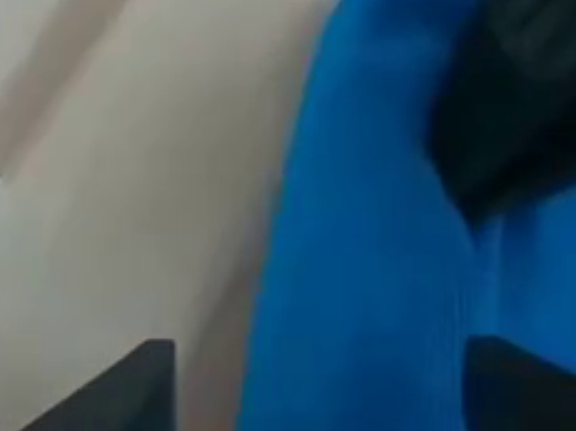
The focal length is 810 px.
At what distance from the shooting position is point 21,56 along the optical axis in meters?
0.151

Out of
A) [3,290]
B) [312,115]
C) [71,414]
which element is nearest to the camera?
[71,414]

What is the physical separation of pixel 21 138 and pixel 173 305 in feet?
0.137

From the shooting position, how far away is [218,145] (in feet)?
0.544

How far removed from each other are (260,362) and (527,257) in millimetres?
78

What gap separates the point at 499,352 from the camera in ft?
0.326

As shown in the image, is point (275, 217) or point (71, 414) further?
point (275, 217)

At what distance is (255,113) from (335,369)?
0.057m

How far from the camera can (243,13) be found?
0.178 meters

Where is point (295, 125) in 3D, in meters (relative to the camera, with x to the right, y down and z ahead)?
(0.001, -0.018, 0.164)

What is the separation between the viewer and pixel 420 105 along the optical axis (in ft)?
0.570

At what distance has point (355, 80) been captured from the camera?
0.554ft

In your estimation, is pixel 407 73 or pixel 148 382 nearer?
pixel 148 382

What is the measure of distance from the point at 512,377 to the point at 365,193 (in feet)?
0.246

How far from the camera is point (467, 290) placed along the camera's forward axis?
16.8cm

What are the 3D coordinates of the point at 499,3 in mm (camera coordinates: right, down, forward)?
(39, -39, 152)

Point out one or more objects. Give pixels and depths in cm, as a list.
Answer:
- blue cloth (367, 424): 14.8 cm

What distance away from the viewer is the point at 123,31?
163 millimetres
